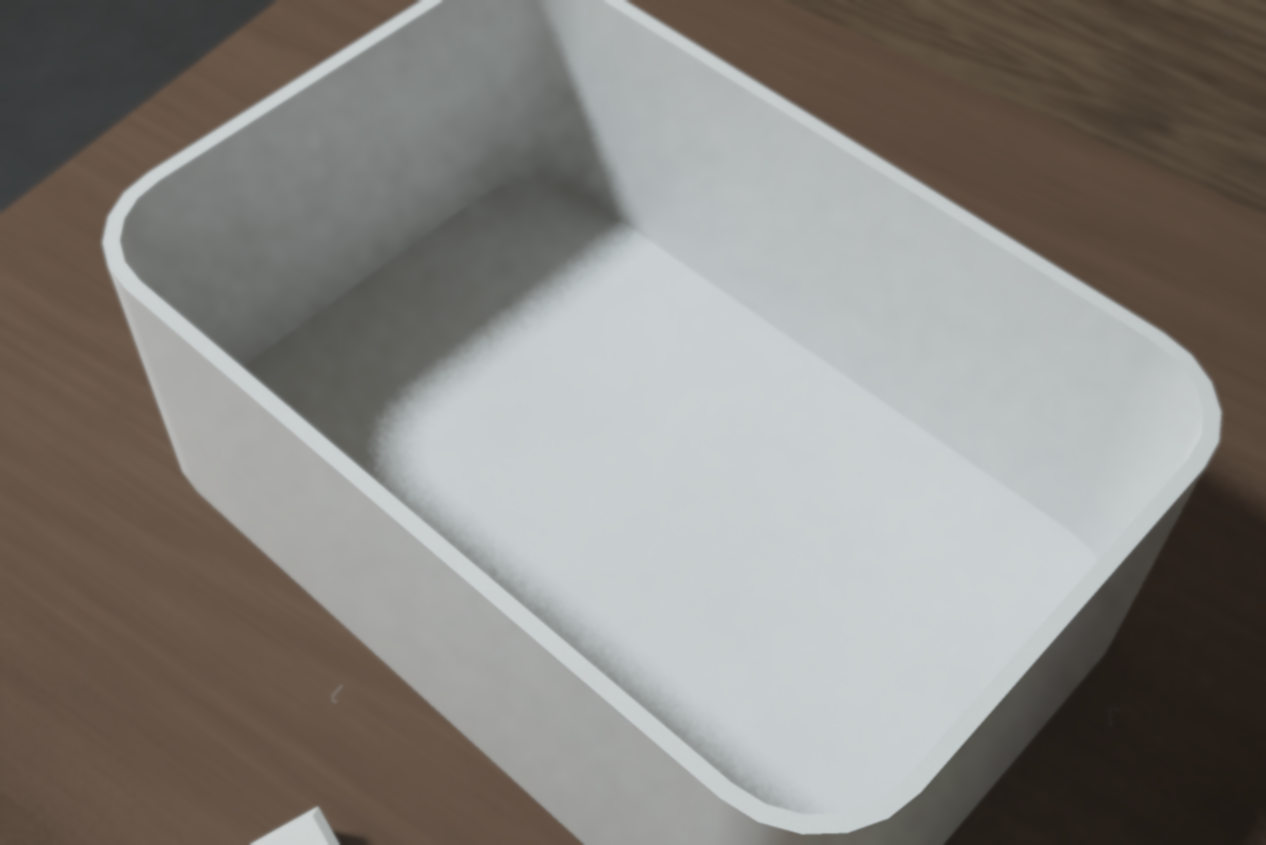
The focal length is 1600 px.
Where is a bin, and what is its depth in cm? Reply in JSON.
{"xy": [657, 423], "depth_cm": 39.7}
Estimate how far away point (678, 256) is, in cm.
42.8
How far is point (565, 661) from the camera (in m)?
0.28
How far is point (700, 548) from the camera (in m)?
0.38
